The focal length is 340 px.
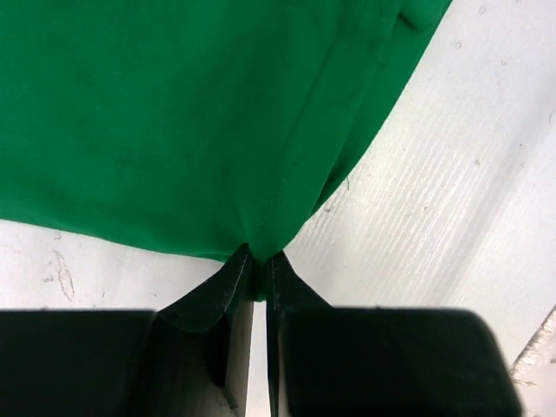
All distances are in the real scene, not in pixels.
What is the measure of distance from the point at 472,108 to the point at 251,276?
5.37 inches

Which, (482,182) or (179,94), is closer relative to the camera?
(179,94)

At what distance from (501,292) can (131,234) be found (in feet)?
0.72

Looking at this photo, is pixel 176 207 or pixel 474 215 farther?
pixel 474 215

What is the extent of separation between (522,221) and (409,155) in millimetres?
86

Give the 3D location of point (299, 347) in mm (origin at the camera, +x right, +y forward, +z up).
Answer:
(3, 38, -15)

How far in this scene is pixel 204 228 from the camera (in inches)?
6.46

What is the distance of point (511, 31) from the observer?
15.7 cm

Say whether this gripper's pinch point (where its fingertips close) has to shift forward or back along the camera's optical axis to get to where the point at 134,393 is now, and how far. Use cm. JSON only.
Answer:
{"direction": "back", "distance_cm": 11.3}

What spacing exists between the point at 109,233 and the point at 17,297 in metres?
0.06

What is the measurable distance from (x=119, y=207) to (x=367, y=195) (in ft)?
0.40

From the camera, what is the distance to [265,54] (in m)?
0.15

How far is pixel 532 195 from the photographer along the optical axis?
18.9cm

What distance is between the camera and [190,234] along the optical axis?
16.5 cm

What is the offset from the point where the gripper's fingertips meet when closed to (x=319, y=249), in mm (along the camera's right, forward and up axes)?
(30, 33, -2)

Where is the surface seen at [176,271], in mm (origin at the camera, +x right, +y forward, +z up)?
(-50, 175, -30)

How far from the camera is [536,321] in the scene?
0.22 meters

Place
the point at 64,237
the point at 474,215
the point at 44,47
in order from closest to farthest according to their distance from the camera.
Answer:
the point at 44,47, the point at 64,237, the point at 474,215

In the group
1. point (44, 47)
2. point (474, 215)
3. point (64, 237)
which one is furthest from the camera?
point (474, 215)

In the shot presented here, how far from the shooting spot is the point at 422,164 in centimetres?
17.4

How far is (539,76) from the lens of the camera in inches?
6.54

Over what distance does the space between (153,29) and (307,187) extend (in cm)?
9.3

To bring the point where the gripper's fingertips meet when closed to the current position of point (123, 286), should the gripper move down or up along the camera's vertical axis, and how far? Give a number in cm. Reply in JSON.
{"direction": "down", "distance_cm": 2.0}

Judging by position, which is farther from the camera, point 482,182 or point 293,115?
point 482,182

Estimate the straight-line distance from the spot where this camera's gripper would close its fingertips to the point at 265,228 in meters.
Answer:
0.01

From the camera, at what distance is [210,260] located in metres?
0.18

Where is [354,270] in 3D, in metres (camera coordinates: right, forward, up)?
(0.044, 0.189, -0.032)
